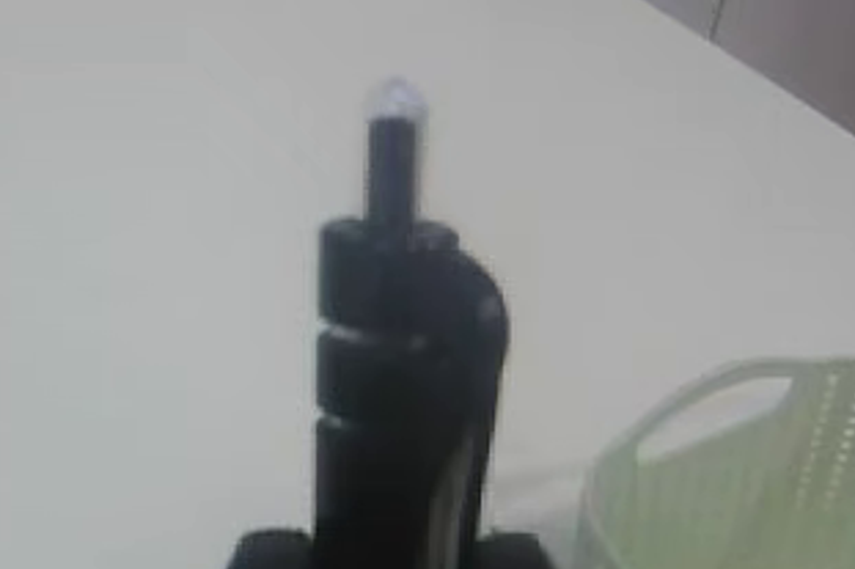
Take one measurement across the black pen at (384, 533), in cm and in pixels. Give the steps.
True span ≈ 1.3 cm
Edges: (314, 532), (474, 535)
Span in the image = √((474 − 314)² + (535 − 532)²) = 160 px
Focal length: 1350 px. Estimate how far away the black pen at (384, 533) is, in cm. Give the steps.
Distance = focal length × true span ÷ span in the image = 1350 × 1.3 ÷ 160 = 11.0 cm
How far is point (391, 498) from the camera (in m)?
0.109
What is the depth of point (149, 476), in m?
0.487
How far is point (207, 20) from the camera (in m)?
0.790
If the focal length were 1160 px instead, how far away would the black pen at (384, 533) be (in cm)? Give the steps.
Distance = focal length × true span ÷ span in the image = 1160 × 1.3 ÷ 160 = 9.4 cm
